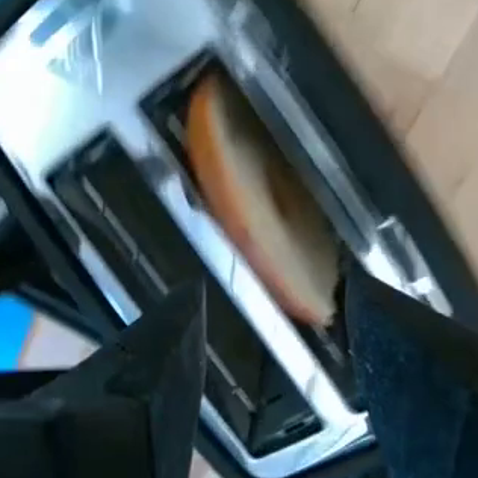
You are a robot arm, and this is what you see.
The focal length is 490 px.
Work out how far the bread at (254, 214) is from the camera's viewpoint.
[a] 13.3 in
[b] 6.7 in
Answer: b
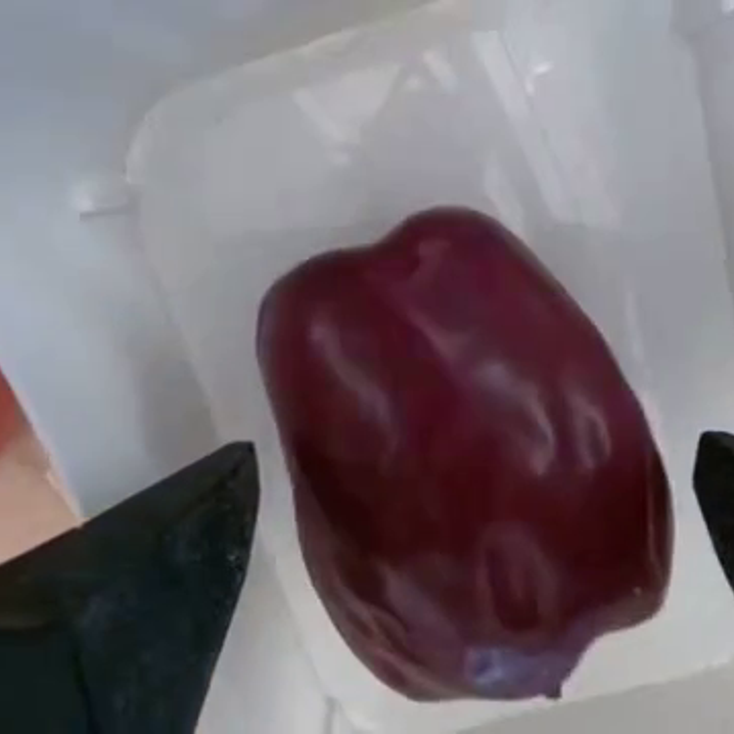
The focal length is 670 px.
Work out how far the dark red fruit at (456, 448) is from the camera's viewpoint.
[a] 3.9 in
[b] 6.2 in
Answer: a
